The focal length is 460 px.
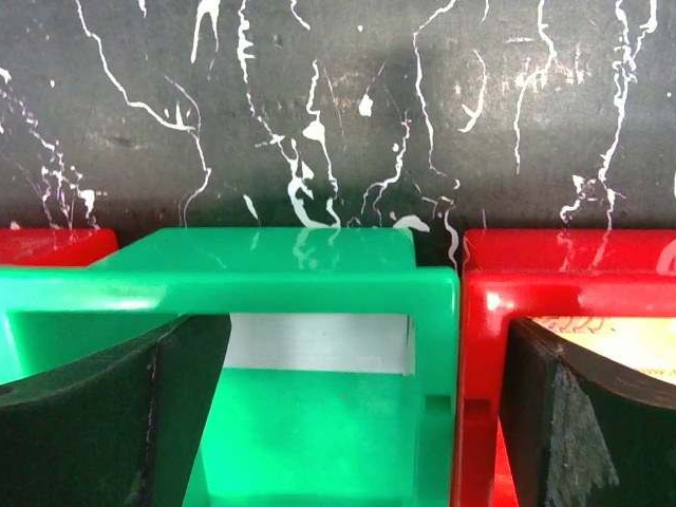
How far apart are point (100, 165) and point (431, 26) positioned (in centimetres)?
13.7

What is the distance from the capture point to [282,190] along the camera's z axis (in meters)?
0.182

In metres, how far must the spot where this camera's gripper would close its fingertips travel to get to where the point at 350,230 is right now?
0.035

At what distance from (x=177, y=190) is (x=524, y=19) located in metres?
0.143

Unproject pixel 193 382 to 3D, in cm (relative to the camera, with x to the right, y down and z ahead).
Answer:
(-3.8, 3.4, 12.4)

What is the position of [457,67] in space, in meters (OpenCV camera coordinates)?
(0.043, -0.066, 0.159)

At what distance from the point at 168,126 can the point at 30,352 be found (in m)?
0.094

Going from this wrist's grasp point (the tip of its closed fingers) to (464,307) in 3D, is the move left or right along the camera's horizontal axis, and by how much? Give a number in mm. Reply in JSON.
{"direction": "right", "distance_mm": 25}

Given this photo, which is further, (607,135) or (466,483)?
(607,135)

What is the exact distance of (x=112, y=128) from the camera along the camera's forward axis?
184mm

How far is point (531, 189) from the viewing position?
0.552 feet

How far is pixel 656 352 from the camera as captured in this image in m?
0.164

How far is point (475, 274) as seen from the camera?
0.346ft

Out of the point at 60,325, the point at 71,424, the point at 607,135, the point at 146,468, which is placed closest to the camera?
the point at 71,424

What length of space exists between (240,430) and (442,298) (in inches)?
5.86

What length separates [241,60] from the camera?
0.169m

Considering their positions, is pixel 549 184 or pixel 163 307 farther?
pixel 549 184

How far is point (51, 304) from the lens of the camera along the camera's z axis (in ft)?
0.379

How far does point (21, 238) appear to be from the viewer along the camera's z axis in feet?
0.577

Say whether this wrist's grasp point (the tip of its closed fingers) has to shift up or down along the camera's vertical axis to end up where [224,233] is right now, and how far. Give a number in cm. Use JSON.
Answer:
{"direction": "up", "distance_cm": 2.6}

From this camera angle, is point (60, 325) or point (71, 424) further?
point (60, 325)

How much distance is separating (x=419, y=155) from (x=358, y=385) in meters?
0.102

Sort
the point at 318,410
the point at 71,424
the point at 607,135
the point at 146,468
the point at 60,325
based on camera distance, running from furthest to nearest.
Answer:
the point at 318,410
the point at 607,135
the point at 60,325
the point at 146,468
the point at 71,424

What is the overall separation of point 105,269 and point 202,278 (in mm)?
26

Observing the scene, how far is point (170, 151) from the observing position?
0.601 ft

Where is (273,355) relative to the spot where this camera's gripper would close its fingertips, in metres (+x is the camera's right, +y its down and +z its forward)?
(-0.033, 0.025, 0.050)

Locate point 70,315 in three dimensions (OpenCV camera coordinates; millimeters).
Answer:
(-72, 17, 130)
